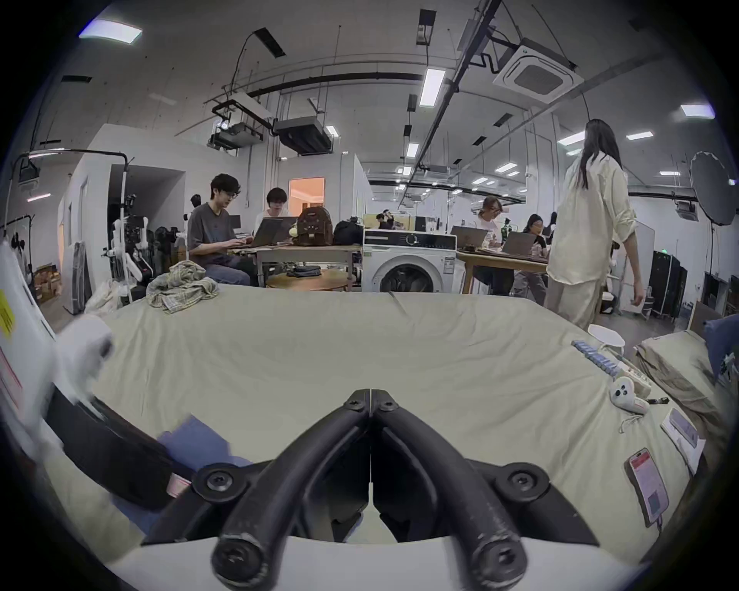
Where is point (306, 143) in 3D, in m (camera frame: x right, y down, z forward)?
(-1.617, -3.888, 4.583)

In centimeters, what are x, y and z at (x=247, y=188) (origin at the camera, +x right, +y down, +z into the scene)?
(-336.4, -295.7, 498.8)

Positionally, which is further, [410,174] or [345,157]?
[410,174]

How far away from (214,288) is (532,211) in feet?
23.410

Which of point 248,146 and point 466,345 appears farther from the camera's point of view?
point 248,146

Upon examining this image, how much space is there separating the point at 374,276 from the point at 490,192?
799.1 cm

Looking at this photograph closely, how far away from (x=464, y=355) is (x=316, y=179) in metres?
6.438

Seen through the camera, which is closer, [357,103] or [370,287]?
[370,287]

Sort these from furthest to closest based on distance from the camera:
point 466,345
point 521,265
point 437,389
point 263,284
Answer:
point 263,284
point 521,265
point 466,345
point 437,389

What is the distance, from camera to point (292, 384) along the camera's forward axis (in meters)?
0.362

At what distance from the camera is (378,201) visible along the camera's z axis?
721.6 cm

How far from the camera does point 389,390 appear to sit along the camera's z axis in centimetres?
36.2

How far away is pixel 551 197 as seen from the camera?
4324 millimetres

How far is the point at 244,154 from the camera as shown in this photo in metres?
4.660

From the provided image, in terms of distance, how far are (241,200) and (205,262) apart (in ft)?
16.049

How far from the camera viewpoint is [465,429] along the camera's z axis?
0.882 ft

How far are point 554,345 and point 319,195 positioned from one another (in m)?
6.406

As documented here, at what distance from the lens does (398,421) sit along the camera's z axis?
7.6cm

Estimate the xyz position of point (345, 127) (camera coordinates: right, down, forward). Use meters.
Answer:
(-0.802, -5.527, 5.817)

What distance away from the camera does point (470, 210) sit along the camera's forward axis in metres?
7.033

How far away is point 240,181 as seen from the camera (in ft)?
15.914

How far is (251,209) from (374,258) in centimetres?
550.7

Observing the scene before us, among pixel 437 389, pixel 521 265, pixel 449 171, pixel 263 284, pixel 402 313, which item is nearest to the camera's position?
pixel 437 389
